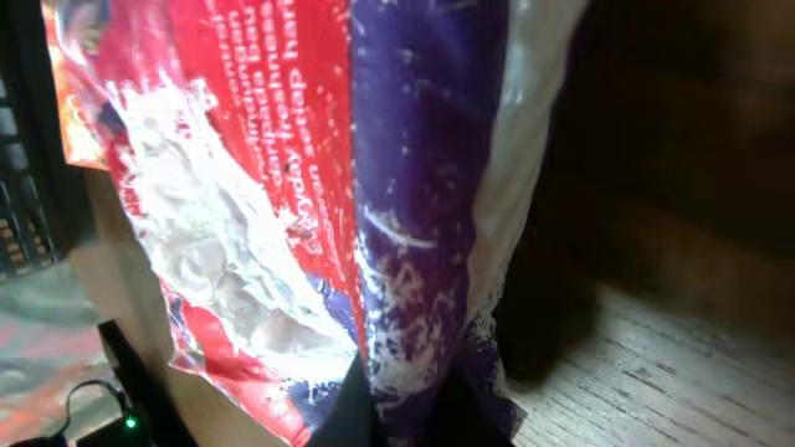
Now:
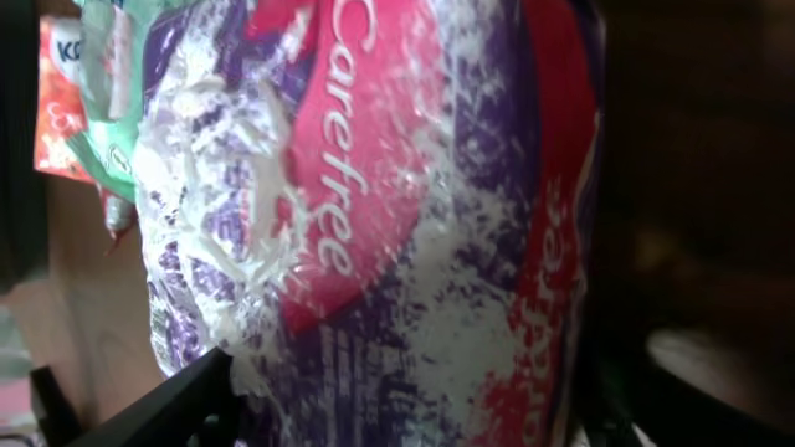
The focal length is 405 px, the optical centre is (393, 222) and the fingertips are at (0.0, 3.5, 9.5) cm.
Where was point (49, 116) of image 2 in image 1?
[69, 108]
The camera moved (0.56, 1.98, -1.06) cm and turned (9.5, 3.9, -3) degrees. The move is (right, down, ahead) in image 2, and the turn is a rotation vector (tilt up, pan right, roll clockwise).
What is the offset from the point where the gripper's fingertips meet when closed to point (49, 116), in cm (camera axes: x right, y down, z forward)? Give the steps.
Same point in image 1: (69, 108)
Lens distortion: small
Corrected for the turn = (69, 108) rotated by (-9.5, -3.9, 3) degrees = (39, 156)
Shift in y = 156 - 116 = 40 px
Pixels from centre = 156 - 222 = -66 px
Depth = (focal length * move down - pixels from centre * move ahead) / shift = (405 * 1.98 - (-66) * (-1.06)) / 40 = (801.9 - 69.96) / 40 = 731.94 / 40 = 18.3 cm
Right of the camera ~ -15.8 cm
Down from the camera ~ -4.9 cm
From the fingertips = (right, down, depth) - fingertips = (-15.8, -4.9, 18.3) - (0.0, 3.5, 9.5) = (-15.8, -8.4, 8.8) cm
Is that point where the fingertips would close? no
